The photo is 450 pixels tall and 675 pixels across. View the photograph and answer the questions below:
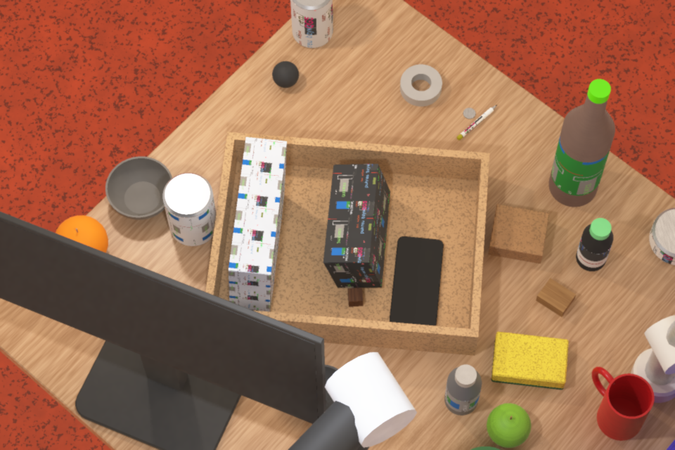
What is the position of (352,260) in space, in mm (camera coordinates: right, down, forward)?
(22, 52, 2422)

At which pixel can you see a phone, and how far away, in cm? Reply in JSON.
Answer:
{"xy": [416, 280], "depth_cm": 250.7}

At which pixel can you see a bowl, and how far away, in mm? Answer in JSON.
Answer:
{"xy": [138, 188], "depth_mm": 2583}

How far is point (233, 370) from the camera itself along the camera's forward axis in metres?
2.214

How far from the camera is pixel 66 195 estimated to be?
10.902 ft

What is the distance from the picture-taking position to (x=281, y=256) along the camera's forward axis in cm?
253.3

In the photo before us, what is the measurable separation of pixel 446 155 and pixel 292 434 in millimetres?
482

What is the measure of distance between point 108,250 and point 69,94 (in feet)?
3.120

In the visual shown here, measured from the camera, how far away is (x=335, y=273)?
2.463 meters

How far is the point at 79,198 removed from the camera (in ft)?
10.891

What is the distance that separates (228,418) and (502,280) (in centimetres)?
46.3

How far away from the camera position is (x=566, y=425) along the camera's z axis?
2.421 meters

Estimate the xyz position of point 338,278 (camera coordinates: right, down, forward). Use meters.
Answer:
(0.002, 0.080, 2.479)

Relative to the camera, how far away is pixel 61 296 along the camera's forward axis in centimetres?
223.4

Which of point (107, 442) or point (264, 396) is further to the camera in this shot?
point (107, 442)

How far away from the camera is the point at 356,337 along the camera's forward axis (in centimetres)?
244.4

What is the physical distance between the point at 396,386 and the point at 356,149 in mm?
602

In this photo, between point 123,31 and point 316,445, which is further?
point 123,31

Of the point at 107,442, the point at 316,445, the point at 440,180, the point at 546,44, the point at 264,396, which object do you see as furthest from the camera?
the point at 546,44
